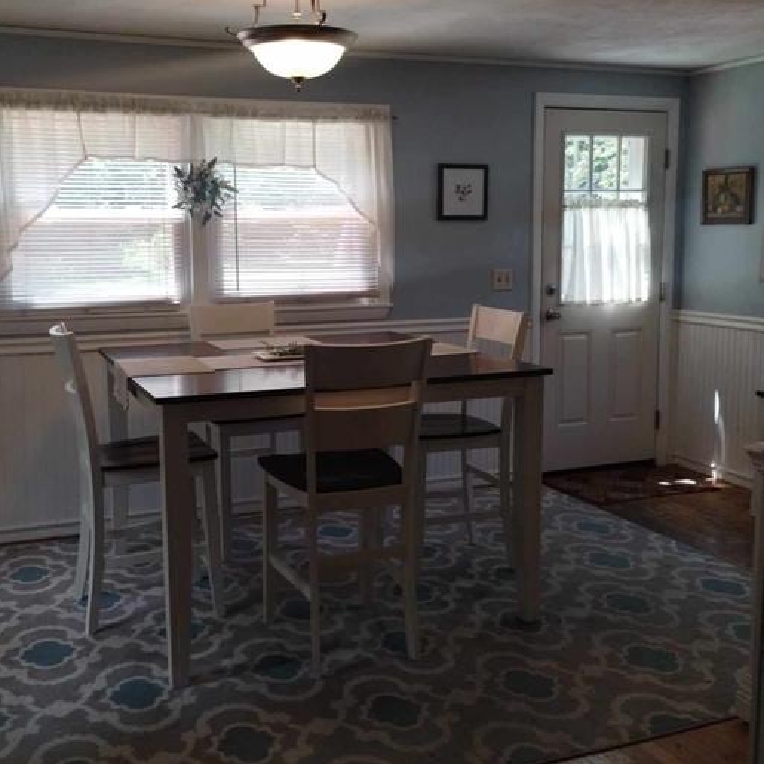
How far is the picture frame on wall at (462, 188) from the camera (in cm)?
470.7
